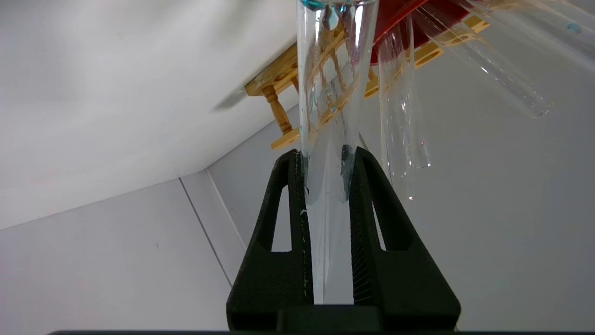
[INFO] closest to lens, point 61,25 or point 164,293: point 61,25
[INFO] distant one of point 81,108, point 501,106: point 501,106
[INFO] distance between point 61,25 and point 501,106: 49 centimetres
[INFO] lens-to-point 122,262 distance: 55 centimetres
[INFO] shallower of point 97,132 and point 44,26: point 44,26
